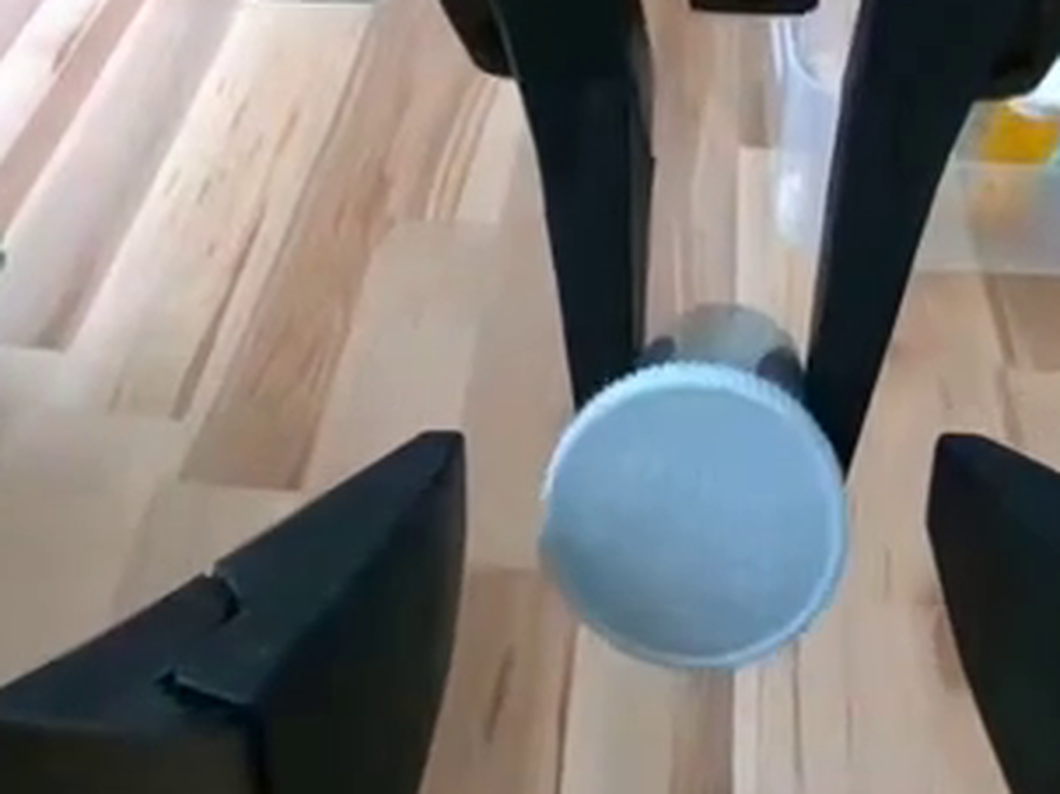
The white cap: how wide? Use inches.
1
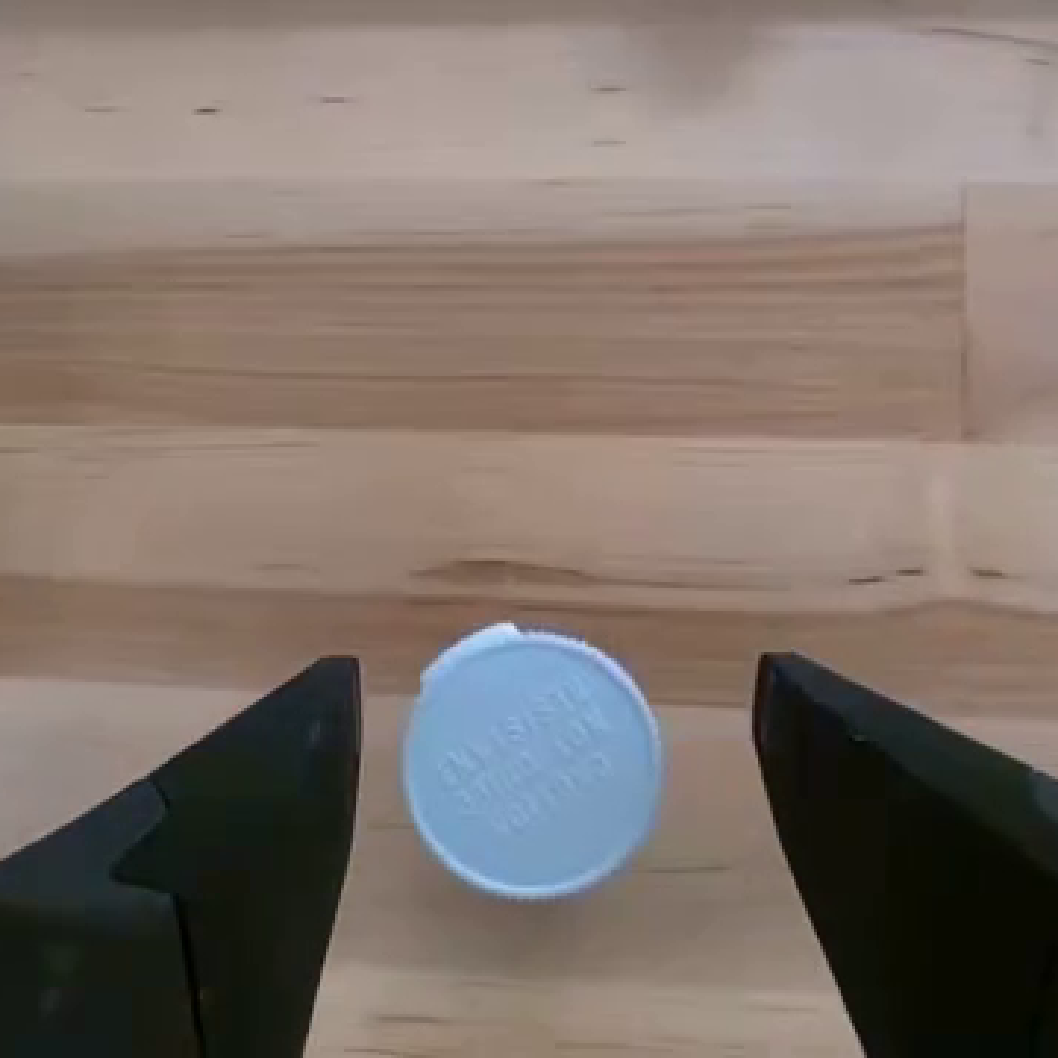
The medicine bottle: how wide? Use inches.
1
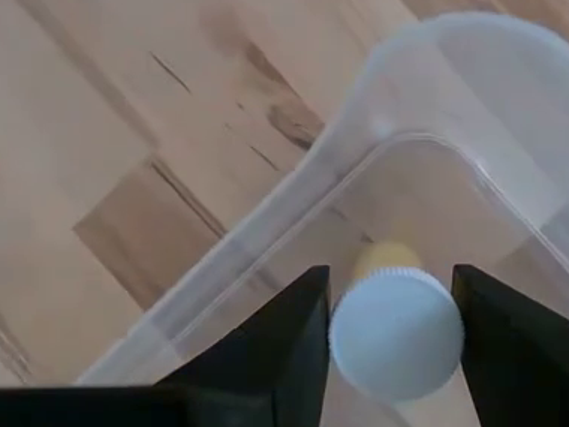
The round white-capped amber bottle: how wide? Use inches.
1
